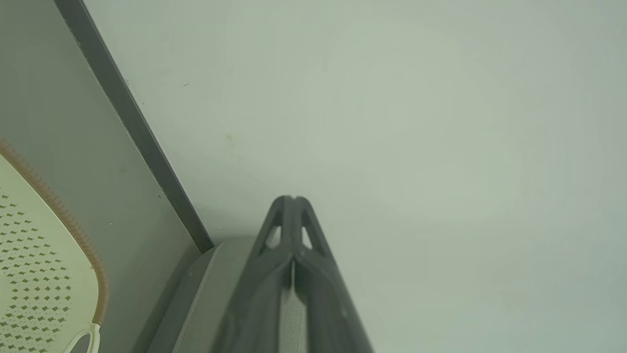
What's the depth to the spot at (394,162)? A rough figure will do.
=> About 0.60 m
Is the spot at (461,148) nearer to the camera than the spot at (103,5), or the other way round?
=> The spot at (103,5)
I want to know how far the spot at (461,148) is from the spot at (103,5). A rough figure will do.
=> About 0.63 m
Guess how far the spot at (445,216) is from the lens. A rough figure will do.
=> About 0.65 m
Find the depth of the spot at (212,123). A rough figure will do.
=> About 0.59 m
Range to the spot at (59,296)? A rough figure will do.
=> About 0.37 m
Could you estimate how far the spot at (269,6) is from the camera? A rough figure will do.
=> About 0.48 m
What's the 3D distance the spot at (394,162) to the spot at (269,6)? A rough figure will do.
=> About 0.33 m
